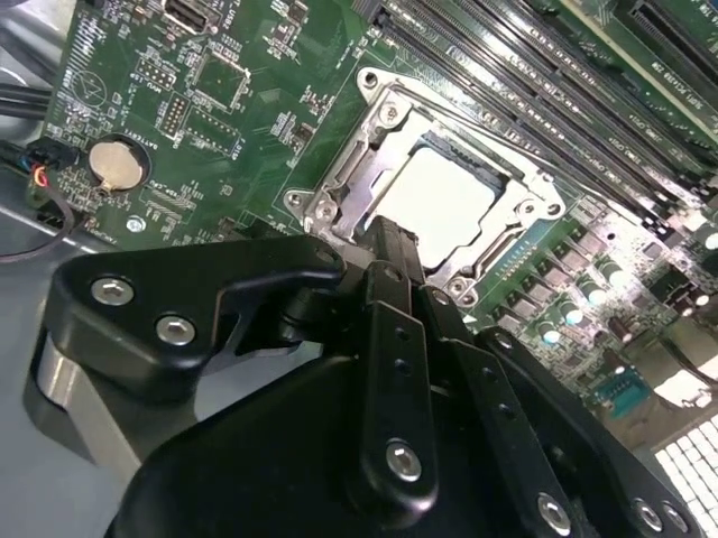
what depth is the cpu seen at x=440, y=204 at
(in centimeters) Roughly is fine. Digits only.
18

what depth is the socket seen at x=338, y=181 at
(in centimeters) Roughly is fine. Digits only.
18

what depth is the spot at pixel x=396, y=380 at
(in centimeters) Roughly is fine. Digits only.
8

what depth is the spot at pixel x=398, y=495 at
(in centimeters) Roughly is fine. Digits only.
6

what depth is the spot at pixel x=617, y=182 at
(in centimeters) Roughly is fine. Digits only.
18

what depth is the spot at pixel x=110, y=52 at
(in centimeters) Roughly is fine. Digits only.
16

